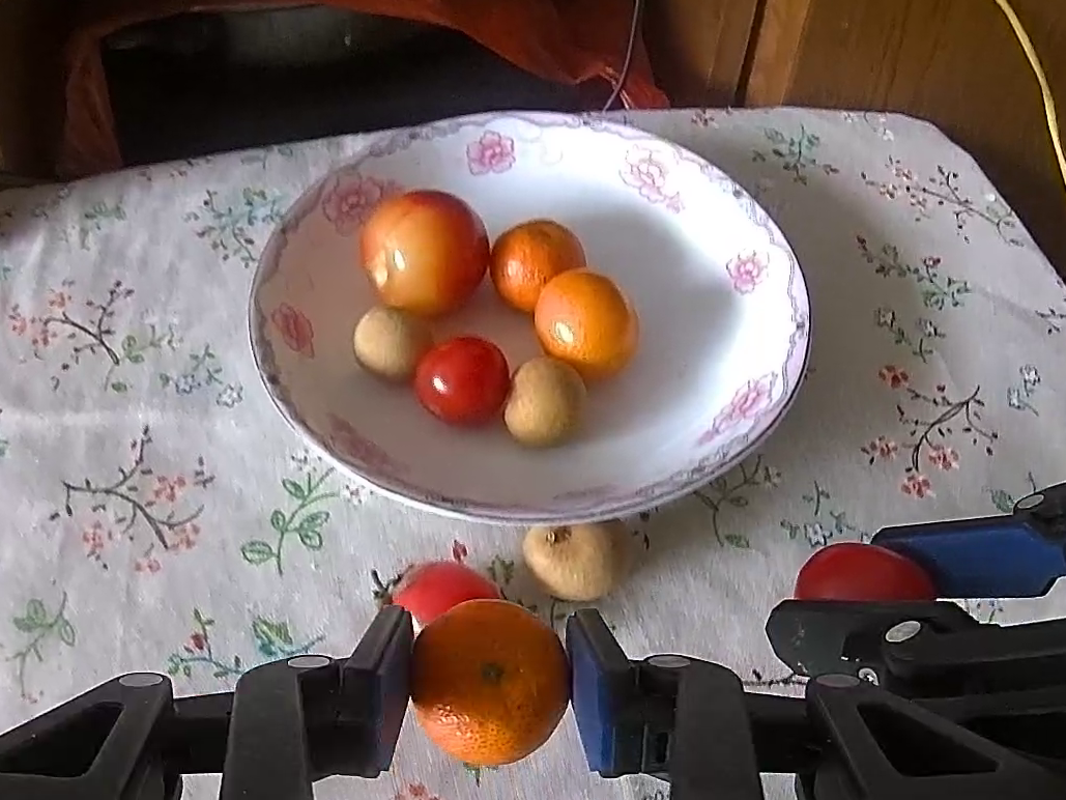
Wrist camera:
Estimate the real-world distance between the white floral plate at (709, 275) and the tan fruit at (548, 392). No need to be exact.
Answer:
The direct distance between the white floral plate at (709, 275) and the tan fruit at (548, 392) works out to 9 centimetres.
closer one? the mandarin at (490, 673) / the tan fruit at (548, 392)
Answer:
Looking at the mandarin at (490, 673) and the tan fruit at (548, 392), what sits nearer the lens is the mandarin.
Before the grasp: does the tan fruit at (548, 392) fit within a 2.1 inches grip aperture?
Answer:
Yes.
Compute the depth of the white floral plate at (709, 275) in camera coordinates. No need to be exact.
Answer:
The range from the camera to the white floral plate at (709, 275) is 27 centimetres.
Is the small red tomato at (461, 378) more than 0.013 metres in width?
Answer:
Yes.
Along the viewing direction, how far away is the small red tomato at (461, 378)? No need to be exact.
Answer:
The camera is separated from the small red tomato at (461, 378) by 23 centimetres.
